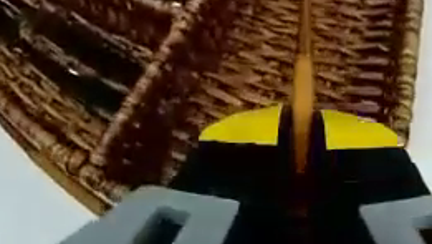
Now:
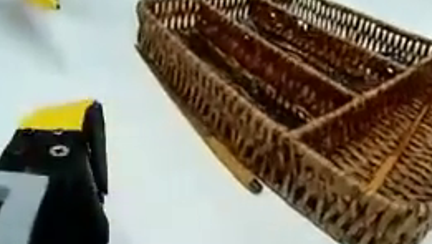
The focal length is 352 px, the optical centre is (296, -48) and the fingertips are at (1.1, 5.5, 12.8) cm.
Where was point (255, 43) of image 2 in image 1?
out of view
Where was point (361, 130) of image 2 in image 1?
[211, 47]
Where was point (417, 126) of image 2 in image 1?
out of view
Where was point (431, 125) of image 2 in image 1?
out of view
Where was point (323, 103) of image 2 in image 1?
[142, 27]
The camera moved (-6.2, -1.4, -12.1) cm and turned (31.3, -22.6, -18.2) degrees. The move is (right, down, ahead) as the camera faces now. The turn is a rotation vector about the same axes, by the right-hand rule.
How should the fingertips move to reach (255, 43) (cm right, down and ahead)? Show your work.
Match in image 1: out of view, so can't triangulate
Depth by eye ≈ 33.5 cm
Right of the camera ≈ -4.0 cm
Down from the camera ≈ 9.0 cm
From the fingertips = (right, down, depth) - fingertips = (-4.0, 9.0, 33.5) - (1.1, 5.5, 12.8) = (-5.1, 3.5, 20.7) cm
Would closing now pinch that exact spot? no
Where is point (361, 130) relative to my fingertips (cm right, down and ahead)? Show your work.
Match in image 1: (211, 47)
Lens distortion: too large to triangulate
Depth by eye ≈ 25.7 cm
Right of the camera ≈ 5.3 cm
Down from the camera ≈ 14.5 cm
From the fingertips = (right, down, depth) - fingertips = (5.3, 14.5, 25.7) - (1.1, 5.5, 12.8) = (4.2, 9.0, 12.9) cm
Would closing now pinch that exact spot? no
